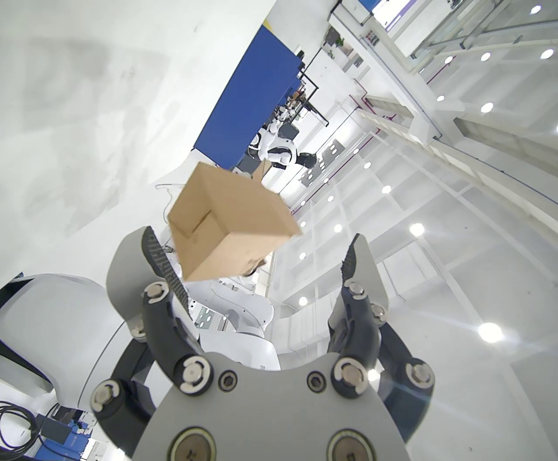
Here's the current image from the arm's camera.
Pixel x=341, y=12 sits 4.68 m from the camera.
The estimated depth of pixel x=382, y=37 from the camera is 4.73 m.
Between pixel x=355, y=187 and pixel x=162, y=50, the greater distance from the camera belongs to pixel x=355, y=187.
